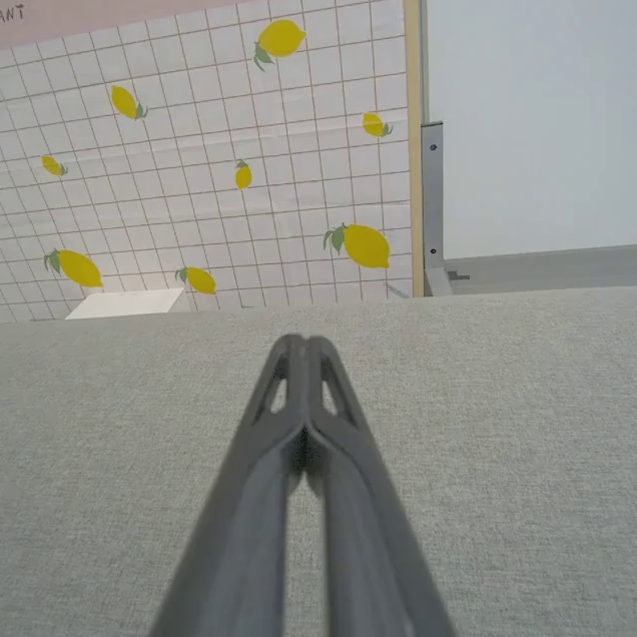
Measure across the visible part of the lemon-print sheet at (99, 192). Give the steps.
True size ≈ 48.4 cm
Edges: (82, 33), (111, 291)
Size in the image = √((111 − 82)² + (291 − 33)²) = 260 px
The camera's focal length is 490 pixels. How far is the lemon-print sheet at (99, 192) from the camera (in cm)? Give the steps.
Distance = focal length × true size / size in the image = 490 × 48.4 / 260 = 91.2 cm
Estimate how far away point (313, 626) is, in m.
0.188
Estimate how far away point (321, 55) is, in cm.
75.7
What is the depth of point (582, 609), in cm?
18.1
